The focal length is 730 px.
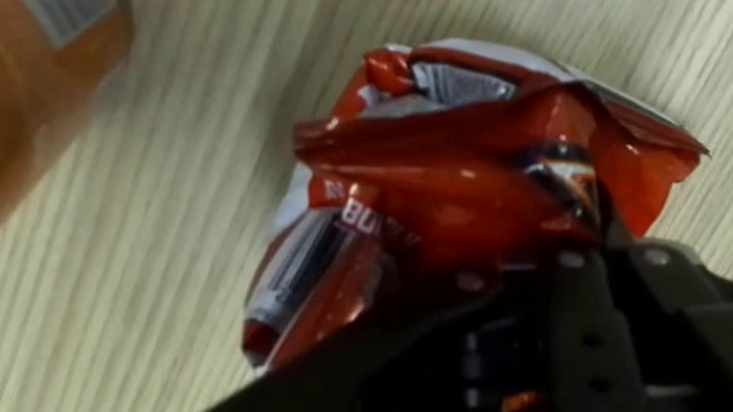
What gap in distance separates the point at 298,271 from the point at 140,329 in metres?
0.10

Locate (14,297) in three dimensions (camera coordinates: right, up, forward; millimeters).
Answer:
(-101, -26, 225)

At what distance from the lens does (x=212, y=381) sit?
0.24 meters

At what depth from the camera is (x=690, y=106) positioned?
0.20m

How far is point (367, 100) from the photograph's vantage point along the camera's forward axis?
0.16 metres

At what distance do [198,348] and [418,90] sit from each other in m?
0.12

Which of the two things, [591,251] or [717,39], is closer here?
[591,251]

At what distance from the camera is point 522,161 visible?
13.5 centimetres

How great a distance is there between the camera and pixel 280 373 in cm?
10.3

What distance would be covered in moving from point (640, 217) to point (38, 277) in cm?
16.8

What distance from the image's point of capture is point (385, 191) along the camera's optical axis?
14.0 centimetres

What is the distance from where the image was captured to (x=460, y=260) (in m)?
0.14

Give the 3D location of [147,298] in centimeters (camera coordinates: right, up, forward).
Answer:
(-6.4, -2.7, 22.4)

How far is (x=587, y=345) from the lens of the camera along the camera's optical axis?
9.6 cm

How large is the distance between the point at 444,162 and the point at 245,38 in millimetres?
78

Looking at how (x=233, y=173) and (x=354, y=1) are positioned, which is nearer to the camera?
(x=354, y=1)

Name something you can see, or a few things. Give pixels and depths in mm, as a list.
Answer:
- red bag [438, 189]: 135 mm

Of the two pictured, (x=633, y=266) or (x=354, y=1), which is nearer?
(x=633, y=266)
